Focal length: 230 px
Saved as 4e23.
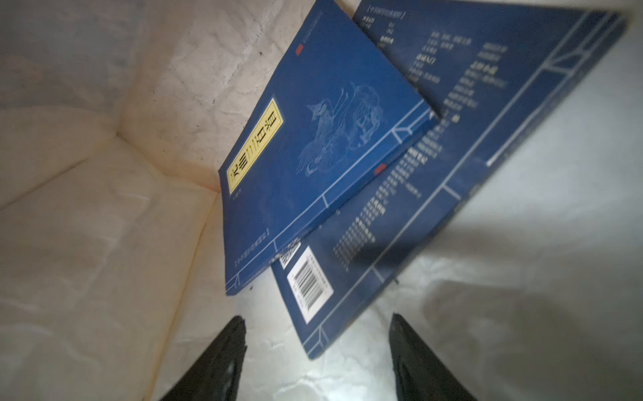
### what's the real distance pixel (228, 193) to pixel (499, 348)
0.224 m

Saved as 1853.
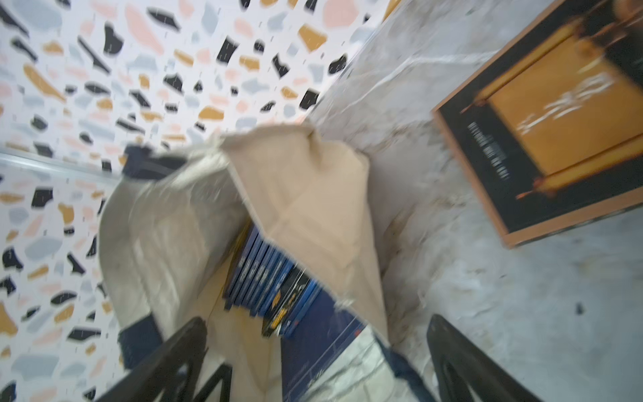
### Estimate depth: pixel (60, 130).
0.549 m

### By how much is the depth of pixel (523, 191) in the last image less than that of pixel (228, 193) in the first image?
0.056 m

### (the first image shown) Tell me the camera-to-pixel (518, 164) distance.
0.090 m

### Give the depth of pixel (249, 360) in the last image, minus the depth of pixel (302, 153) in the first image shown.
0.154 m

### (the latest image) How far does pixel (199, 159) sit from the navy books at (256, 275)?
0.195 m

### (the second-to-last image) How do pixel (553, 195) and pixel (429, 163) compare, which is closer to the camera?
Pixel (553, 195)

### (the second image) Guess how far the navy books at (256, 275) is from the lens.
0.325 m

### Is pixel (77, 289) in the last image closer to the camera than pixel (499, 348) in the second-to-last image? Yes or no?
No

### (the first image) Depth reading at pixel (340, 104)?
0.143 m

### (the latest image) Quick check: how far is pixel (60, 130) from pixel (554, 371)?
0.921 m

